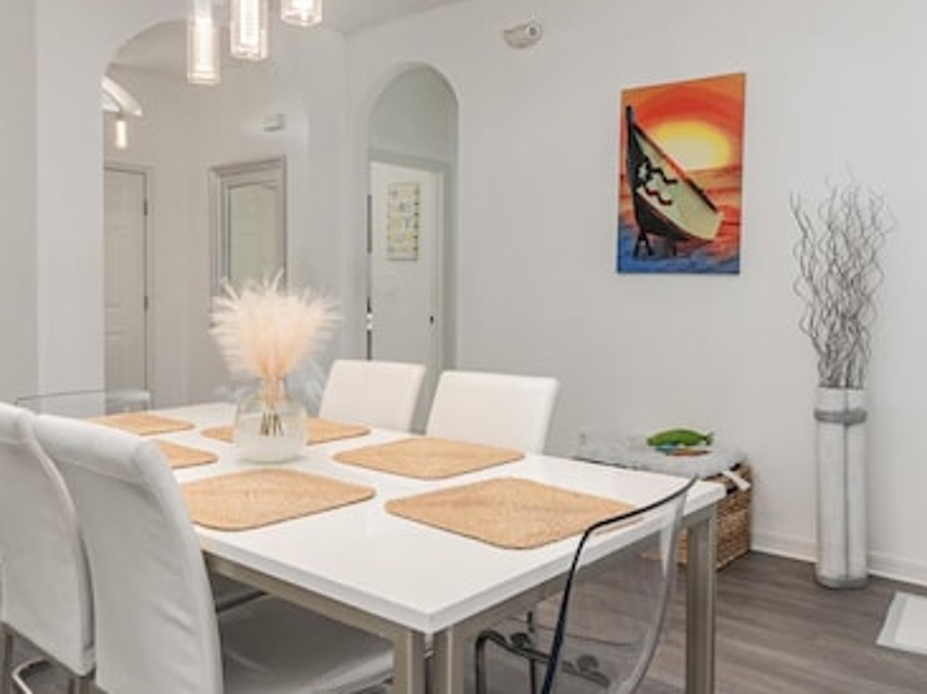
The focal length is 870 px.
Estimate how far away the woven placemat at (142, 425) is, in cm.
254.3
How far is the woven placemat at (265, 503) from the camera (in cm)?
170.2
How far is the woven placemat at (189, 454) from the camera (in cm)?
209.2
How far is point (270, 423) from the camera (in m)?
2.041
